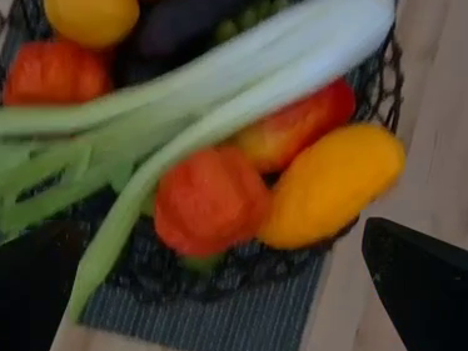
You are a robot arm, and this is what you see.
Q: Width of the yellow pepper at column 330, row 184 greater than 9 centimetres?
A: no
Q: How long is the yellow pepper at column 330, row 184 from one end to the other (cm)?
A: 11.2 centimetres
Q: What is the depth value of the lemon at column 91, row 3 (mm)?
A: 257 millimetres
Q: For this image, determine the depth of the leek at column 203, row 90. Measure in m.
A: 0.261 metres
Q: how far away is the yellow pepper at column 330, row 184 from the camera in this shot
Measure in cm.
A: 26.3 centimetres
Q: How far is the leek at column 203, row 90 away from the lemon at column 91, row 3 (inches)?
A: 3.5 inches
